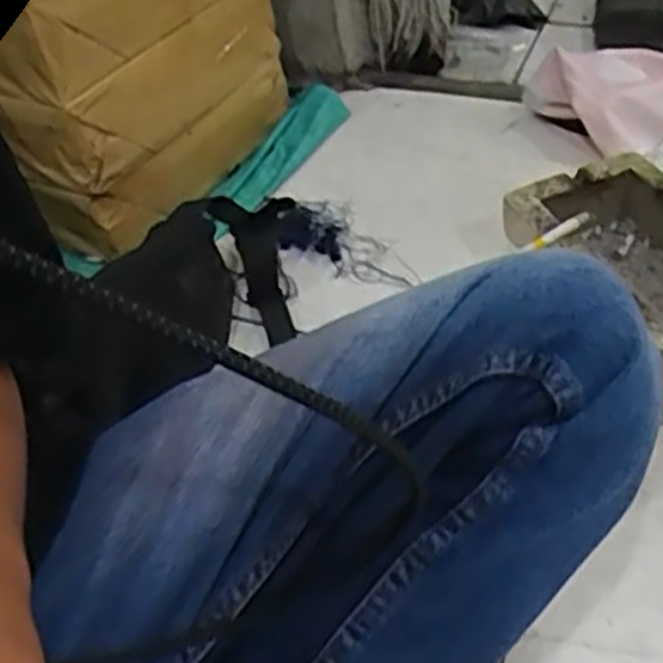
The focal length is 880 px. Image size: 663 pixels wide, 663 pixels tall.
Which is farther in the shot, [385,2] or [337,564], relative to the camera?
[385,2]

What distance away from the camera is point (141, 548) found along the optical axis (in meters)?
0.386

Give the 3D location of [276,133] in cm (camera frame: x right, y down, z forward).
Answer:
(-5.7, -20.5, 90.8)

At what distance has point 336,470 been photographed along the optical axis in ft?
1.274

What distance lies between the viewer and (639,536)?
1.829 feet

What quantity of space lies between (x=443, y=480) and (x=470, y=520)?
0.062 ft

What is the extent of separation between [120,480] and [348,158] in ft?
1.800

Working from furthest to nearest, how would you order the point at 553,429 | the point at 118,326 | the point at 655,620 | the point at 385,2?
the point at 385,2 > the point at 118,326 > the point at 655,620 > the point at 553,429

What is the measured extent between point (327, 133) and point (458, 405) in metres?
0.622

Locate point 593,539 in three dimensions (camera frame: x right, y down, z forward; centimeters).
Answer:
(11.4, 9.1, 38.6)

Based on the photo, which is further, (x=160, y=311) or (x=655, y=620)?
(x=160, y=311)

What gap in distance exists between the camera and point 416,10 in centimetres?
99.1

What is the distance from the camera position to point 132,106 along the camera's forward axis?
2.485 ft

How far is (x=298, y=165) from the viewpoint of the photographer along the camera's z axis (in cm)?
88.4

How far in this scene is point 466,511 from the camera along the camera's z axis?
36.8cm

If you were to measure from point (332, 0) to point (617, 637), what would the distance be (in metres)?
0.700

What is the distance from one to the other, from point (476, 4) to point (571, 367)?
3.157ft

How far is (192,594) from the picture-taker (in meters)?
0.370

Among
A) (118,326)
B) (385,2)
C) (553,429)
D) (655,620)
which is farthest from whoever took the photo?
(385,2)

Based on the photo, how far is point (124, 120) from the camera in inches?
29.63

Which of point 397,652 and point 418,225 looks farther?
point 418,225

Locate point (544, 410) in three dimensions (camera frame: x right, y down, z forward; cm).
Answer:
(8.7, 3.2, 35.9)

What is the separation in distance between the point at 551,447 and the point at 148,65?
1.792 ft
